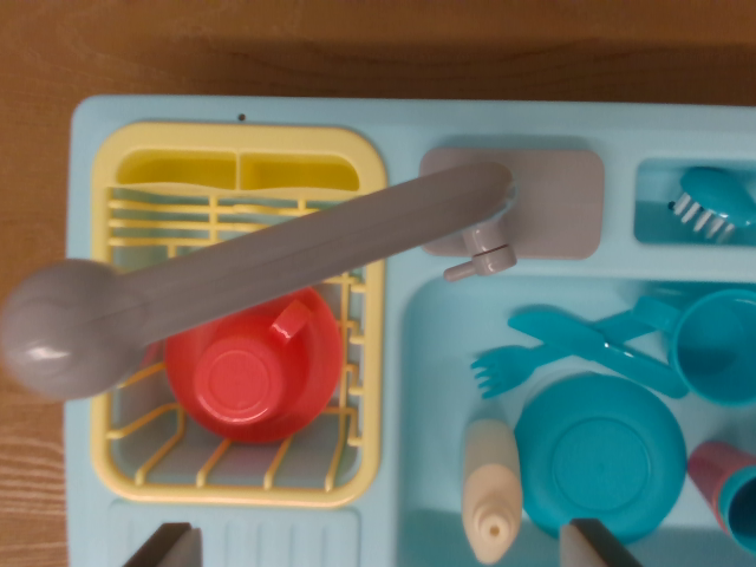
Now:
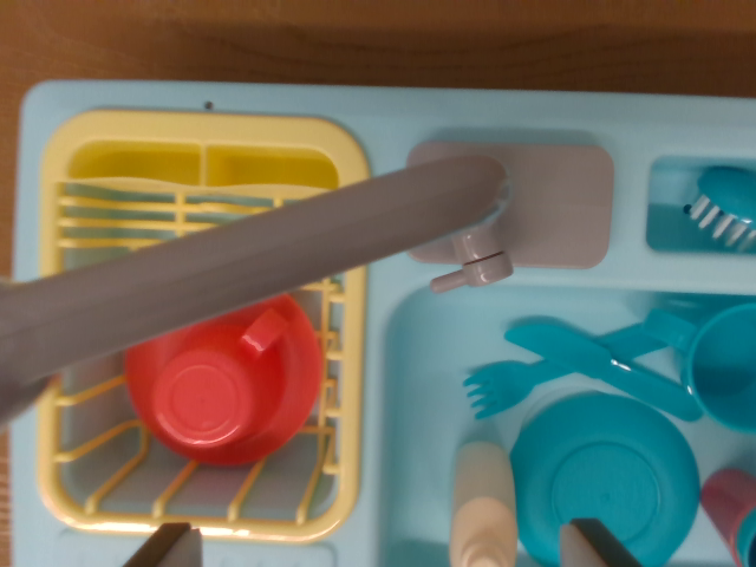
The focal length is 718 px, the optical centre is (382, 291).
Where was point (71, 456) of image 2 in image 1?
[121, 433]
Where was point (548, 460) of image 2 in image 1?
[549, 434]
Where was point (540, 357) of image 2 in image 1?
[540, 341]
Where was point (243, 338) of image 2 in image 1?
[273, 326]
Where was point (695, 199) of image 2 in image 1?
[678, 196]
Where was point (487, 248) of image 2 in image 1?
[493, 241]
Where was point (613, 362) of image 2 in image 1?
[606, 345]
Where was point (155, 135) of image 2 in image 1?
[194, 144]
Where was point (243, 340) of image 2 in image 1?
[273, 328]
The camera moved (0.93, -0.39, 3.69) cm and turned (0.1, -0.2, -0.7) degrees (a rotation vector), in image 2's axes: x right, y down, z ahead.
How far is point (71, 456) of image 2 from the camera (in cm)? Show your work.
In image 1: (121, 433)
Lens distortion: small
Corrected for the turn = (121, 433) rotated by (-0.1, 0.2, 0.7) degrees = (122, 431)
Parallax in x = 122 - 71 = 51 px
Pixels from centre = 122 - 382 = -260 px
Depth = (focal length · move right - pixels from centre · move ahead) / parallax = (718 · 0.93 - (-260) · 3.69) / 51 = (667.74 - (-959.4)) / 51 = 1627.14 / 51 = 31.9 cm
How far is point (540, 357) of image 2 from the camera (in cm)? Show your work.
In image 1: (540, 341)
Lens distortion: small
Corrected for the turn = (540, 341) rotated by (-0.1, 0.2, 0.7) degrees = (542, 344)
Parallax in y = 344 - 357 = -13 px
Pixels from centre = 344 - 291 = 53 px
Depth = (focal length · move down - pixels from centre · move ahead) / parallax = (718 · (-0.39) - 53 · 3.69) / (-13) = (-280.02 - 195.57) / (-13) = -475.59 / (-13) = 36.6 cm
